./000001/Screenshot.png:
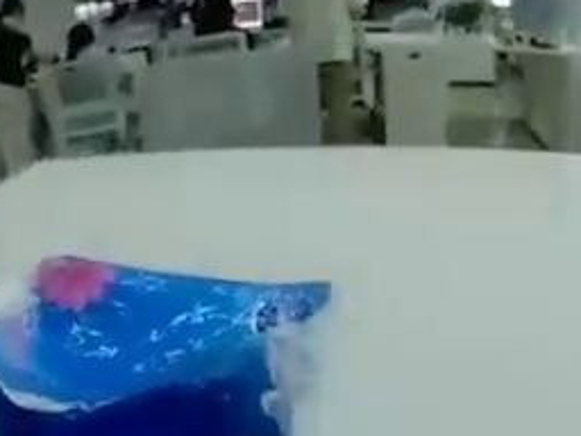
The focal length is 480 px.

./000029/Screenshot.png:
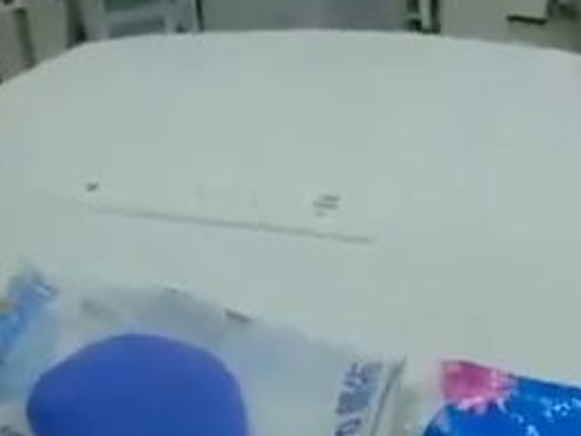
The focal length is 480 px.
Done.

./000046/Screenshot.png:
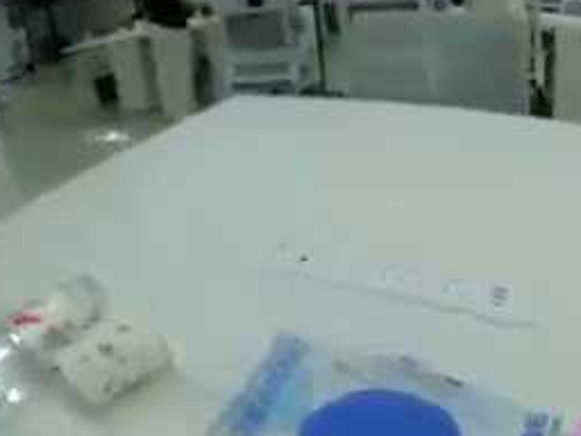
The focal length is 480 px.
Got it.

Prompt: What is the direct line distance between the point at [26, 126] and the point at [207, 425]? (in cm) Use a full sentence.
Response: In the real scene, the point at [26, 126] and the point at [207, 425] are separated by 525 centimeters, point to point.

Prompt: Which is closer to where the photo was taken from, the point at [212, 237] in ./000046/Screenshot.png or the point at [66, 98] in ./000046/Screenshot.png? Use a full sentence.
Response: Weighing the point at [212, 237] in ./000046/Screenshot.png against the point at [66, 98] in ./000046/Screenshot.png for camera distance, the nearer is the point at [212, 237] in ./000046/Screenshot.png.

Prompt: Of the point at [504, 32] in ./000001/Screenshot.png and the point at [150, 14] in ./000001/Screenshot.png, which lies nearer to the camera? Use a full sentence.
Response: The point at [504, 32] in ./000001/Screenshot.png and the point at [150, 14] in ./000001/Screenshot.png differ in depth, and the closer of them is the point at [504, 32] in ./000001/Screenshot.png.

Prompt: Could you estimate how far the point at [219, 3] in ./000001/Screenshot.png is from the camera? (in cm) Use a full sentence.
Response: The image puts the point at [219, 3] in ./000001/Screenshot.png at a depth of 273 centimeters.

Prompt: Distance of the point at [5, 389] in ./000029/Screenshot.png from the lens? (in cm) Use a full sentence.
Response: The camera sees the point at [5, 389] in ./000029/Screenshot.png at a depth of 20 centimeters.

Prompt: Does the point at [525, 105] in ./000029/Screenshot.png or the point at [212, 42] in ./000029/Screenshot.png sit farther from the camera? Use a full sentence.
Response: Given the point at [525, 105] in ./000029/Screenshot.png and the point at [212, 42] in ./000029/Screenshot.png, the farther one from the lens is the point at [212, 42] in ./000029/Screenshot.png.

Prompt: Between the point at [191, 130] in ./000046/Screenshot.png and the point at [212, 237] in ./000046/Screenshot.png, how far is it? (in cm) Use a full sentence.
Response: From the point at [212, 237] in ./000046/Screenshot.png to the point at [191, 130] in ./000046/Screenshot.png it is 46 centimeters.

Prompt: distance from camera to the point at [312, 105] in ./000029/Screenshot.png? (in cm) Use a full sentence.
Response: The depth of the point at [312, 105] in ./000029/Screenshot.png is 49 centimeters.

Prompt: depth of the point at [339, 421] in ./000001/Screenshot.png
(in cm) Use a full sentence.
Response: Seen from the camera, the point at [339, 421] in ./000001/Screenshot.png lies at a depth of 33 centimeters.

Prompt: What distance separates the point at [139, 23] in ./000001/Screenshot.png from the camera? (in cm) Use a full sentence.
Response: Measured from the camera, the point at [139, 23] in ./000001/Screenshot.png is 326 centimeters away.

